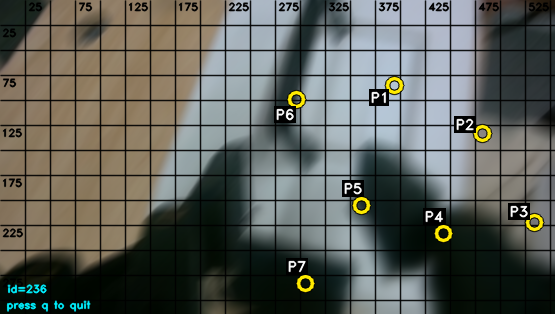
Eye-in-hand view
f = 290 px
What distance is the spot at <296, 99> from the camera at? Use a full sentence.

The spot at <296, 99> appears at a camera distance of 141 millimetres.

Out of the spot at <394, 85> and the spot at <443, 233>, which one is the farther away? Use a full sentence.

Of the spot at <394, 85> and the spot at <443, 233>, the more distant from the viewpoint is the spot at <394, 85>.

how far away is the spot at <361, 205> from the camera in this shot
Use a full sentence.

The spot at <361, 205> has a depth from the camera of 102 millimetres.

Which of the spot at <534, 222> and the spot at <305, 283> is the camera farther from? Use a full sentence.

Of the spot at <534, 222> and the spot at <305, 283>, the camera is farther from the spot at <534, 222>.

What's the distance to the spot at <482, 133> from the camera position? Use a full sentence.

The range from the camera to the spot at <482, 133> is 363 millimetres.

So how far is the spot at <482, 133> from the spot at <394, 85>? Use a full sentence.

A string stretched from the spot at <482, 133> to the spot at <394, 85> would measure 255 millimetres.

